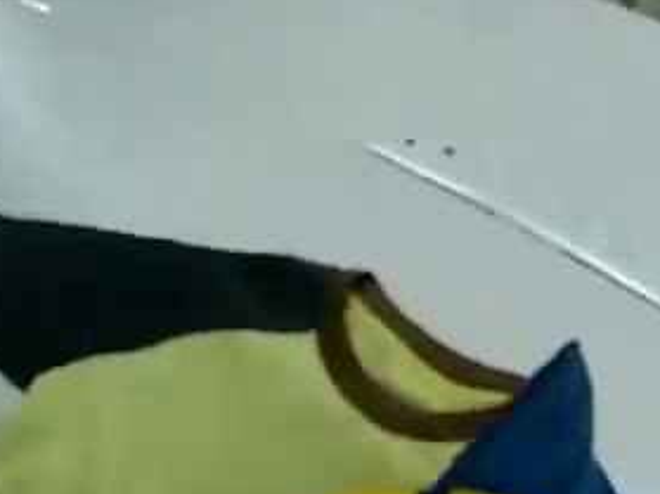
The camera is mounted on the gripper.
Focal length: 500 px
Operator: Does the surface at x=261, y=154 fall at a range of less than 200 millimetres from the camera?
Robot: Nope.
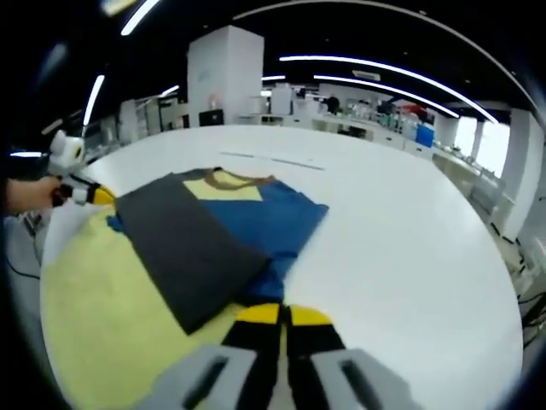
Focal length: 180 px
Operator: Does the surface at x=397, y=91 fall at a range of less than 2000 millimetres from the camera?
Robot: Nope.
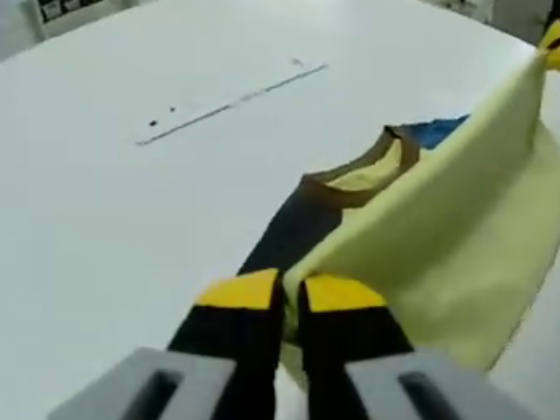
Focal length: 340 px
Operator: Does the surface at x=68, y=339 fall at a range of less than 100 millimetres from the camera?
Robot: Nope.
